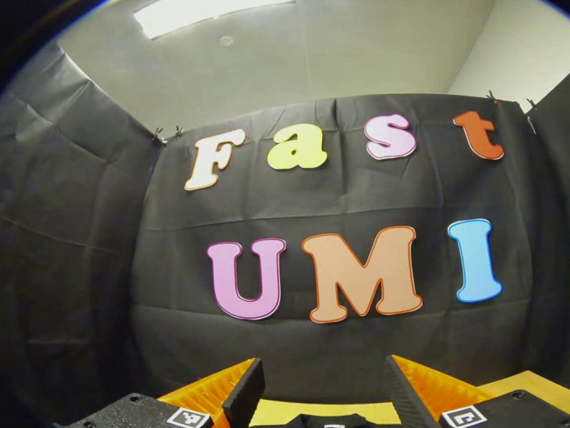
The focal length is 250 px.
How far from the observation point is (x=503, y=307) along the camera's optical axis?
45.0 centimetres

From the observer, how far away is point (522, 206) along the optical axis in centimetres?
50.7

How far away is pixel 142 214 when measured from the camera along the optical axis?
105.2 cm

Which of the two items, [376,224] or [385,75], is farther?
[385,75]

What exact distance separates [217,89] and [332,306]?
2.353m

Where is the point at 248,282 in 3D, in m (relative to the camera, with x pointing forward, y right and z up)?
(0.763, -0.123, -0.245)

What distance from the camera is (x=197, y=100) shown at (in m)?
2.201

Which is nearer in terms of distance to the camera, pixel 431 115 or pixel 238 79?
pixel 431 115

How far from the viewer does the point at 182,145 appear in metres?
1.171

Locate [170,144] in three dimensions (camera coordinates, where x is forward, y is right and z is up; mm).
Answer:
(1213, -640, 443)

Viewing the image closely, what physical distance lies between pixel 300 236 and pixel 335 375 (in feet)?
1.635

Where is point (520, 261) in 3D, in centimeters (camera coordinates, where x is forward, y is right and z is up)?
(46.5, 68.8, -13.6)

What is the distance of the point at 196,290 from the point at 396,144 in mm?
920

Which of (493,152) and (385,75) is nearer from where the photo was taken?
(493,152)

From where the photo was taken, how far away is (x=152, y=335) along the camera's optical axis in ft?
2.569

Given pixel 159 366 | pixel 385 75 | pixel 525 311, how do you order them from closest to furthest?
pixel 525 311 → pixel 159 366 → pixel 385 75

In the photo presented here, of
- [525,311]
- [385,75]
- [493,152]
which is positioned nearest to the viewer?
[525,311]

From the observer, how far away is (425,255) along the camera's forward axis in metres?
0.611

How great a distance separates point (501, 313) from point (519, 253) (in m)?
0.220

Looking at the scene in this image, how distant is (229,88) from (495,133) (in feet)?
7.220

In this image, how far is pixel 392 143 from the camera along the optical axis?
78.2cm

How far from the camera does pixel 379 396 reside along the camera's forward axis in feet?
1.628

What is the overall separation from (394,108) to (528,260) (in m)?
0.798
